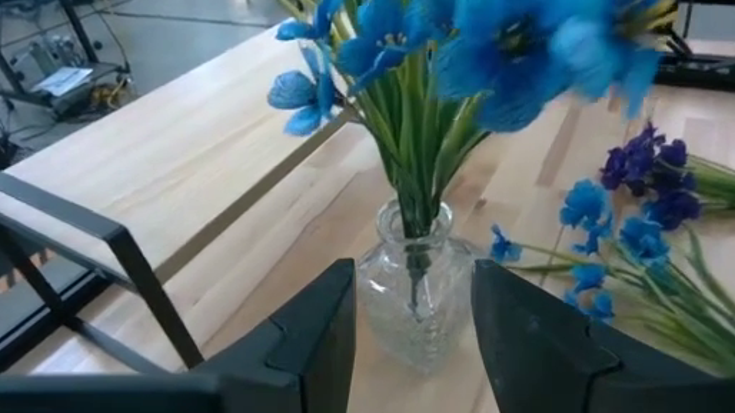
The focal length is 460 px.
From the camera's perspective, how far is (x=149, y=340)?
1.267 ft

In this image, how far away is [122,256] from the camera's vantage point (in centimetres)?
21.8

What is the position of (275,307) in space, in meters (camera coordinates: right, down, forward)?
(-0.078, 0.087, 0.398)

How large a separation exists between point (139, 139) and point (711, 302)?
441mm

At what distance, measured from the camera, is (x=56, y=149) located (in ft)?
1.158

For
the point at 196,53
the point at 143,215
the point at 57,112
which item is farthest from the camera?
the point at 196,53

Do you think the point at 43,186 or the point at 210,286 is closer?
the point at 43,186

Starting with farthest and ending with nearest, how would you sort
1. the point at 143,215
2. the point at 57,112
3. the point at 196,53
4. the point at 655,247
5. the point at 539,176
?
the point at 196,53 → the point at 57,112 → the point at 539,176 → the point at 655,247 → the point at 143,215

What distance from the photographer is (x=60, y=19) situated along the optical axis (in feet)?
10.747

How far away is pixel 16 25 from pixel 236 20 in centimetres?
151.5

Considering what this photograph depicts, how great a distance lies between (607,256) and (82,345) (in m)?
0.451

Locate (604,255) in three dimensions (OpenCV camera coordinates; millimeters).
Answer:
(204, 42, 395)

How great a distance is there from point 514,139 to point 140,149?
1.329ft

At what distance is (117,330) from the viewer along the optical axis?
1.308 ft

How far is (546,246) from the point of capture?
41.4cm

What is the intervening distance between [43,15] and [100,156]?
3801 mm

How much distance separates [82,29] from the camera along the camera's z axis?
3.039m

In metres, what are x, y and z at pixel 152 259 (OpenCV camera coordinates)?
(-0.112, 0.028, 0.243)

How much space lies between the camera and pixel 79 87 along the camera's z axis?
282.0 centimetres

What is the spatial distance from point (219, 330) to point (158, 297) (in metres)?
0.159

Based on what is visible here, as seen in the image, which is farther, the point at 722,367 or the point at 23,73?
the point at 23,73

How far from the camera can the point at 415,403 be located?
31.7cm

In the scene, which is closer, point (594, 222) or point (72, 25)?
point (594, 222)
